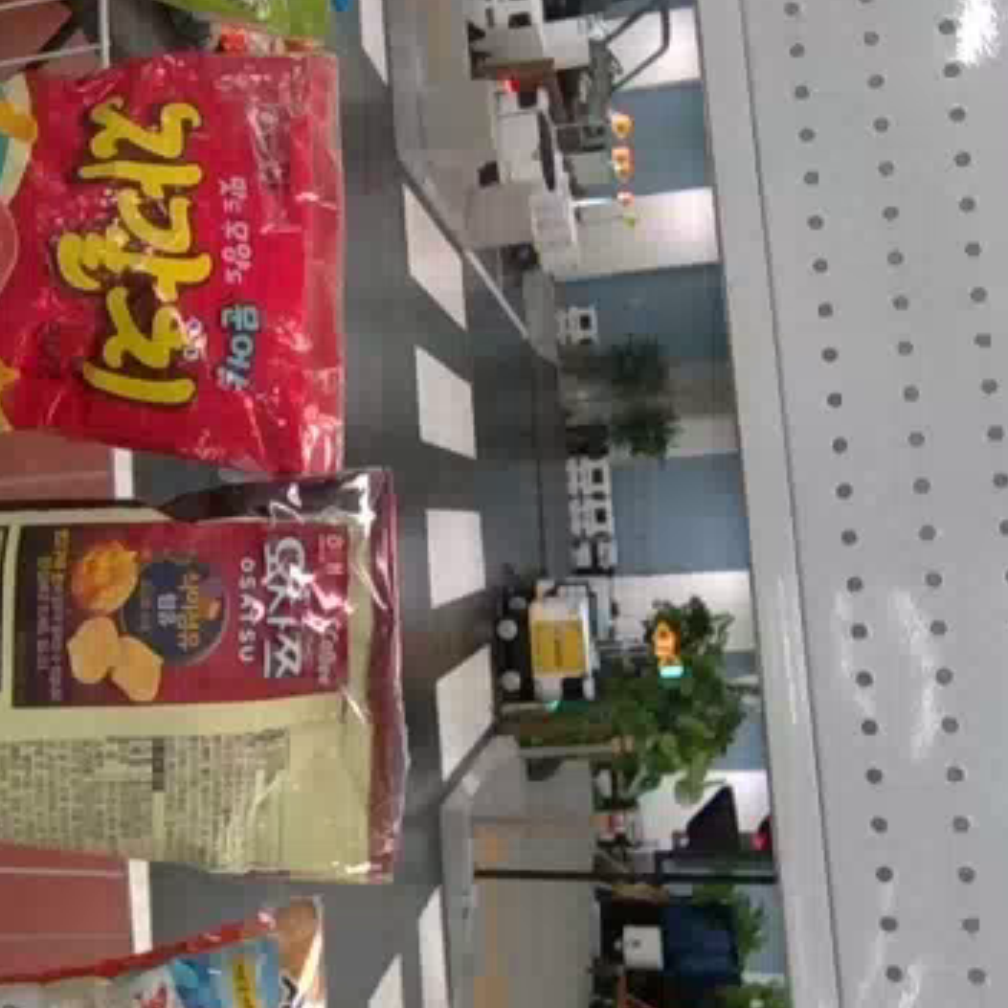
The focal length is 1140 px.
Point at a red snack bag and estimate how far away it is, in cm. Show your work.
Location: (96, 254)
Edge pixels: (23, 76), (37, 426)
Span in the image = √((37 − 23)² + (426 − 76)²) = 350 px
True span ≈ 13.2 cm
Depth = focal length × true span / span in the image = 1140 × 13.2 / 350 = 43.0 cm
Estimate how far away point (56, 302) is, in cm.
39.0
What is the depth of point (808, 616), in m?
0.390
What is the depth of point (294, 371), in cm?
41.1
